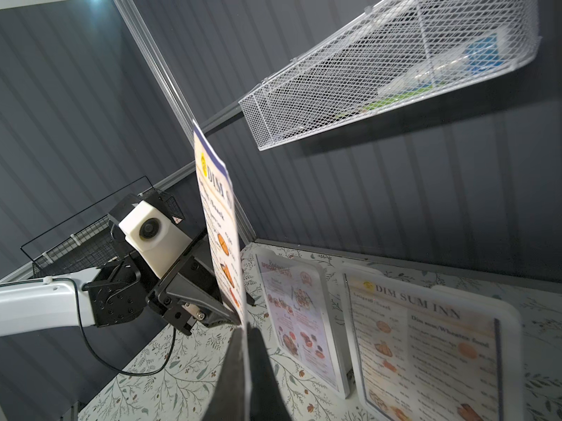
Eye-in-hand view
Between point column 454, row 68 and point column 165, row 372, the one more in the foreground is point column 454, row 68.
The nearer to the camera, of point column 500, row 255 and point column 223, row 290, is point column 223, row 290.
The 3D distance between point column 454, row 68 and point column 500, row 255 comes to 36.5 centimetres.
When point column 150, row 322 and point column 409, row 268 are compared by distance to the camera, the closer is point column 409, row 268.
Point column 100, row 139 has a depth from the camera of 64.2 centimetres.
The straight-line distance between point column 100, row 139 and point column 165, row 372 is 64.0 centimetres.
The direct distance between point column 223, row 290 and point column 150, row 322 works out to 71.7 centimetres.
